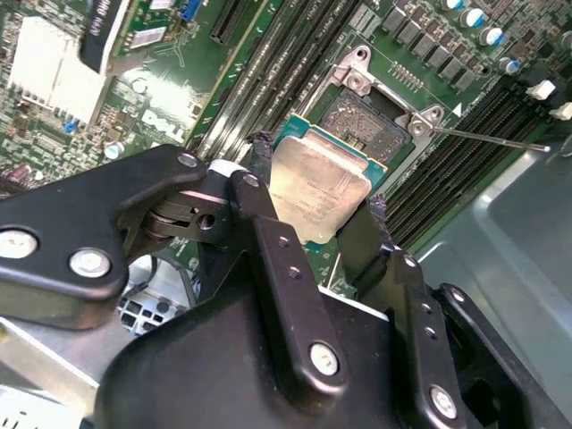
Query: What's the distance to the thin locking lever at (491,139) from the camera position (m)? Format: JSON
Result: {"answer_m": 0.206}
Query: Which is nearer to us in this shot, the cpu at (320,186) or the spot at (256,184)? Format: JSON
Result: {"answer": "spot at (256,184)"}
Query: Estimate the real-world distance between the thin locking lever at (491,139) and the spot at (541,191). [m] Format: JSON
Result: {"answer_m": 0.040}
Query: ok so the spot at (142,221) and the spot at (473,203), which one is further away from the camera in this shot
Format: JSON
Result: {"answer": "spot at (473,203)"}
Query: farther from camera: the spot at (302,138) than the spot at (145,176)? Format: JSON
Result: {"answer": true}
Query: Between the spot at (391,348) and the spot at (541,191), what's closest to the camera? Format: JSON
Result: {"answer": "spot at (391,348)"}
